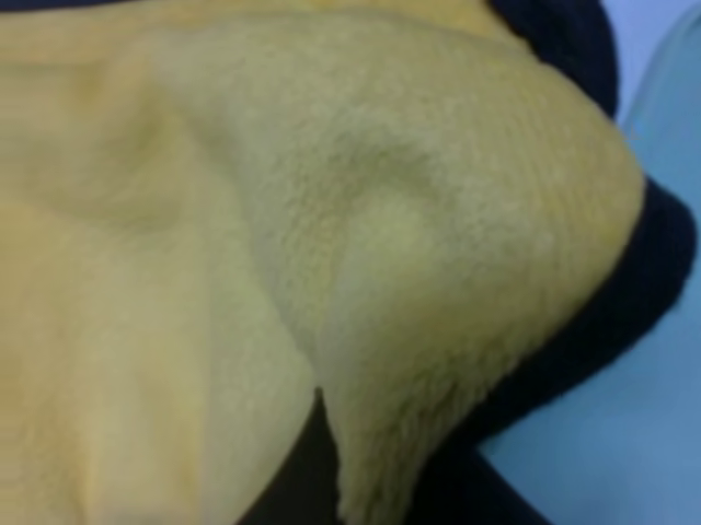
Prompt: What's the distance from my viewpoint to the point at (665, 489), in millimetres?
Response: 266

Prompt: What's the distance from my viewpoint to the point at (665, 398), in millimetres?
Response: 257

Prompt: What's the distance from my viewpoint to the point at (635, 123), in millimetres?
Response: 232

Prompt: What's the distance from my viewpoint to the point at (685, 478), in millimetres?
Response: 269

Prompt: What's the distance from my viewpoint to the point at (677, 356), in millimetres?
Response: 255

